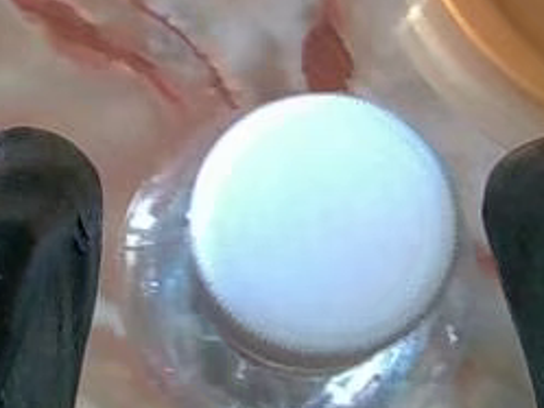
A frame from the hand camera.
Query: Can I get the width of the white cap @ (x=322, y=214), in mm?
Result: 26 mm
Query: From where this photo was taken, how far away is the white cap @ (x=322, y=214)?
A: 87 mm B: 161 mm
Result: A
